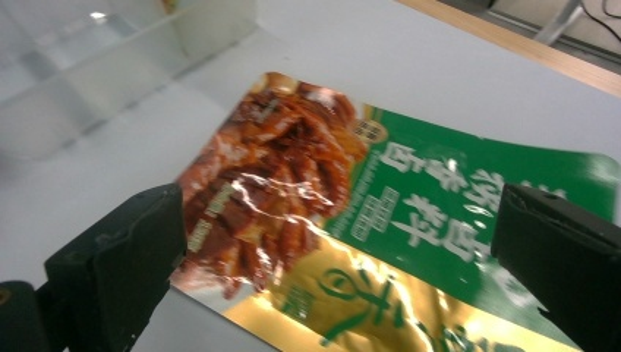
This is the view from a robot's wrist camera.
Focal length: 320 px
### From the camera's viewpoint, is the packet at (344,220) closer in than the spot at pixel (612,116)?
Yes.

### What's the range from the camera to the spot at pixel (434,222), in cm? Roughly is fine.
17 centimeters from the camera.

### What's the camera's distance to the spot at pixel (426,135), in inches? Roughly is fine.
That's 8 inches.

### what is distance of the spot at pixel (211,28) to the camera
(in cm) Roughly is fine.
The spot at pixel (211,28) sits about 25 centimeters away.

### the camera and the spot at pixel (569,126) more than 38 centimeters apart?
No.

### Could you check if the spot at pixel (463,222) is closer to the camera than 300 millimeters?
Yes.

